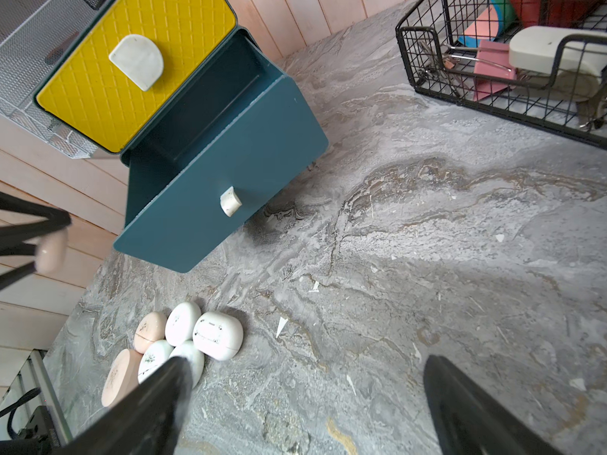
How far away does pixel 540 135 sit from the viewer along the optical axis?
7.83 inches

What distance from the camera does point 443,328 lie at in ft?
0.590

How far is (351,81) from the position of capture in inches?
14.85

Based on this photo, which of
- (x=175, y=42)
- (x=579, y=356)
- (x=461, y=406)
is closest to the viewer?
(x=461, y=406)

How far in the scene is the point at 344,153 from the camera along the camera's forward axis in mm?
316

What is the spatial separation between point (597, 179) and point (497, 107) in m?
0.094

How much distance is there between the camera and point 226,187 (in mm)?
209

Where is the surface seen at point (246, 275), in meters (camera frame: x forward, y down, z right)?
(0.321, 0.055, -0.072)

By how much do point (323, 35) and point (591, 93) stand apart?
489 millimetres

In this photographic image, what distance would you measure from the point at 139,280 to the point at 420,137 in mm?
501

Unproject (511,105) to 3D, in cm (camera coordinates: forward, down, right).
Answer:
(21.9, -10.0, 18.4)

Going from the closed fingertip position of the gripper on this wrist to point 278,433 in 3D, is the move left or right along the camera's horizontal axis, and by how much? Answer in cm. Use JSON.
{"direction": "left", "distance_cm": 2.3}

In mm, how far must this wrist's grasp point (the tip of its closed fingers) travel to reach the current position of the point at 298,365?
149

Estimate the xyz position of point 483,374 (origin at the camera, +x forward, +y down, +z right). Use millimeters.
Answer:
(158, 86, 113)

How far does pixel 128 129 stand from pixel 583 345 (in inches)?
15.56

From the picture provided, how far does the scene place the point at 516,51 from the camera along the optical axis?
0.631 feet

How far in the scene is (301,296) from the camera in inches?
10.21

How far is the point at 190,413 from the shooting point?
271mm

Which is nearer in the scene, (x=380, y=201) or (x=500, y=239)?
(x=500, y=239)

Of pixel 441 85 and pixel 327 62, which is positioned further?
pixel 327 62

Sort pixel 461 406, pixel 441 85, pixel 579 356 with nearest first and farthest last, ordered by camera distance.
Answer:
pixel 461 406
pixel 579 356
pixel 441 85

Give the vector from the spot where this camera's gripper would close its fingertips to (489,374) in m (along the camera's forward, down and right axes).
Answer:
(0.060, 0.036, 0.113)

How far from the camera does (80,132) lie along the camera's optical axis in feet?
0.833

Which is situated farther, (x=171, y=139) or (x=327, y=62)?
(x=327, y=62)

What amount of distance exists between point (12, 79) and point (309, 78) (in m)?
0.544

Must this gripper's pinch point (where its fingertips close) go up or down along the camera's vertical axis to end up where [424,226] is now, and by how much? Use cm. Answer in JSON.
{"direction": "up", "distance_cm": 5.1}
